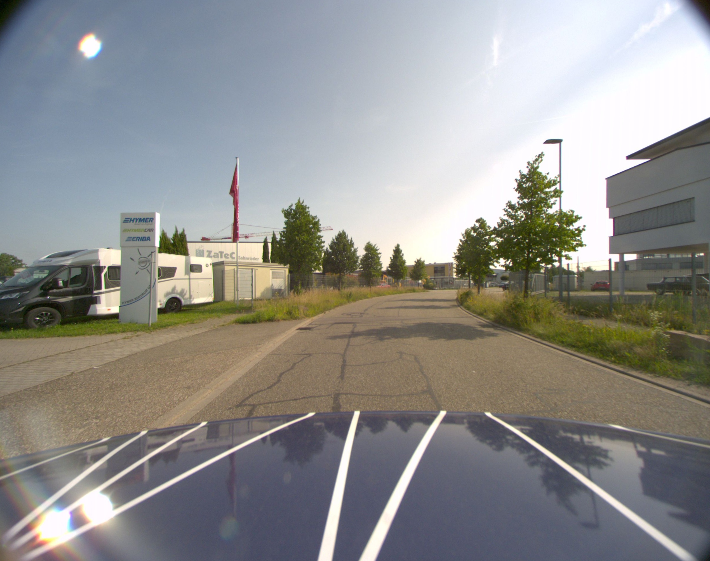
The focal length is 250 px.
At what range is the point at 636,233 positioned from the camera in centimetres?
1971

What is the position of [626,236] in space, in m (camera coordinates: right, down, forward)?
(21.93, -3.55, 20.36)

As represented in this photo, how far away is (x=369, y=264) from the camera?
27364mm

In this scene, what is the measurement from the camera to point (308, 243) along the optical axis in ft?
40.3

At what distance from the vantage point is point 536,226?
8.00 meters

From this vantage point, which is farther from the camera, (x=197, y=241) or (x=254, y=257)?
(x=254, y=257)

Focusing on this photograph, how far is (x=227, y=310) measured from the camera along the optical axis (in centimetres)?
1352

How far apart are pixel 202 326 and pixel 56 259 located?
18.4 ft

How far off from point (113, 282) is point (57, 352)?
4.65m

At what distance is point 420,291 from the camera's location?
38.5 meters

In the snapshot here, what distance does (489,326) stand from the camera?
369 inches

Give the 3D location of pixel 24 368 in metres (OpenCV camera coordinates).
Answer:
(-6.21, 1.65, 4.85)

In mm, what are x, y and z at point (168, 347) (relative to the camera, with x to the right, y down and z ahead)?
(-4604, 1665, 6339)

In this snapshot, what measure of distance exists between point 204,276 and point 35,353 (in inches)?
313

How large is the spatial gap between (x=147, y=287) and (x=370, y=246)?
20797 mm

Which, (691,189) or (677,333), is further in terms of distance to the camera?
(691,189)

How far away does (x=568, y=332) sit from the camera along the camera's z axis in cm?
654

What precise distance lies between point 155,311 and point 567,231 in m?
13.8

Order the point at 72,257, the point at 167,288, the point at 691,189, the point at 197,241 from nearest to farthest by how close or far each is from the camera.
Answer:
the point at 72,257, the point at 167,288, the point at 691,189, the point at 197,241

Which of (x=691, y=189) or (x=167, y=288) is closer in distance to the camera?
(x=167, y=288)

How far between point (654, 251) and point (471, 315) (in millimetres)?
17773

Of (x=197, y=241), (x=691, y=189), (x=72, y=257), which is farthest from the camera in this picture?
(x=197, y=241)

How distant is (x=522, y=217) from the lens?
28.8ft
